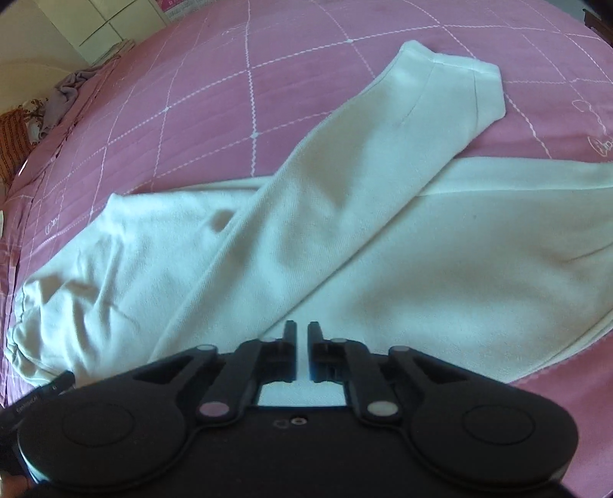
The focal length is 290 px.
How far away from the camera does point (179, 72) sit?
16.81 inches

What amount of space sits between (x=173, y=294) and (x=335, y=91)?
275 mm

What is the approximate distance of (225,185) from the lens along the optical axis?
0.889 feet

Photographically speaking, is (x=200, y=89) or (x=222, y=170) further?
(x=200, y=89)

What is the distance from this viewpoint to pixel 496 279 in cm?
16.4

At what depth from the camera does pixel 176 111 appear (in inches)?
14.59

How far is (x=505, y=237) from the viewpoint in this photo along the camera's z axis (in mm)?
172

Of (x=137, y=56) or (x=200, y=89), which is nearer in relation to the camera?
(x=200, y=89)

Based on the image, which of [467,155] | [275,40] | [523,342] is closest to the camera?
[523,342]

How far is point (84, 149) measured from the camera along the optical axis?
0.46 m

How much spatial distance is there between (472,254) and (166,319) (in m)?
0.25

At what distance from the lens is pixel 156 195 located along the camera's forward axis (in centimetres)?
28.5

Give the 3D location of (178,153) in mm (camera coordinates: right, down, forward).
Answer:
(-157, -140, 330)

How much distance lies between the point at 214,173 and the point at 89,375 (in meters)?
0.27

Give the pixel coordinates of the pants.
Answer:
(498, 268)

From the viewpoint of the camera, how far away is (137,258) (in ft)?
0.90

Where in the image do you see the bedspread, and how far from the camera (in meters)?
[192, 96], 0.370 meters

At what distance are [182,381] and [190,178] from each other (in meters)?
0.29

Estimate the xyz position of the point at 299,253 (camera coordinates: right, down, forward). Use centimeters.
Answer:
(-0.1, -0.6, 21.5)
